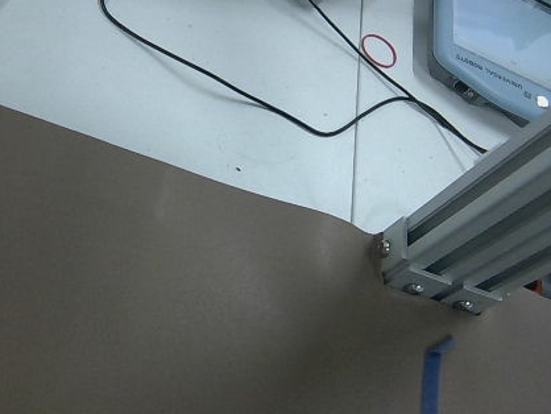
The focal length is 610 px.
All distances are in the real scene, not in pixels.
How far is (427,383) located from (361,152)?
0.26m

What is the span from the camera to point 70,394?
0.25m

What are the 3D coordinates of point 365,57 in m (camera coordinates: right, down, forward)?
(0.089, -0.148, 0.602)

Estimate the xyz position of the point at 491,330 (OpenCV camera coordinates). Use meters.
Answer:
(0.122, 0.070, 0.357)

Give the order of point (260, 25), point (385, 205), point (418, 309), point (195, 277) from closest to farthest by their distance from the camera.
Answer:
point (195, 277) < point (418, 309) < point (385, 205) < point (260, 25)

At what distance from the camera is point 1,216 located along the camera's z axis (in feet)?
0.88

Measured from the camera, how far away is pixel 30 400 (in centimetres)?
24.2

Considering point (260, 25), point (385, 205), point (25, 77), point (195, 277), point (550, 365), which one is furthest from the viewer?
point (260, 25)

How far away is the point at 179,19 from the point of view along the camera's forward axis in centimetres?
52.1

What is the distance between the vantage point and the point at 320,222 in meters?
0.34

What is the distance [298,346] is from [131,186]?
0.371 ft

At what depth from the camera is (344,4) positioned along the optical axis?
62.9 centimetres

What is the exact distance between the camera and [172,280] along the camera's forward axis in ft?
0.95

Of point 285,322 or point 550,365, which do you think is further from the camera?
point 550,365

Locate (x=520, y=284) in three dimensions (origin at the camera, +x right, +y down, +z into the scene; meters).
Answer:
(0.126, 0.039, 0.322)

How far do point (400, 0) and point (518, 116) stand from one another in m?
0.18

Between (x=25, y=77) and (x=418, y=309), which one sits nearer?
(x=418, y=309)

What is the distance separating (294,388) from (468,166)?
0.36m

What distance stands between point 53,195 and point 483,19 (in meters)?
0.55

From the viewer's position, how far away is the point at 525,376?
13.88 inches

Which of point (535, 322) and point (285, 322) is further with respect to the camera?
point (535, 322)

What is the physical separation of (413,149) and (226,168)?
193mm

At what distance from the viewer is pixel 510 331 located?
36.3 cm
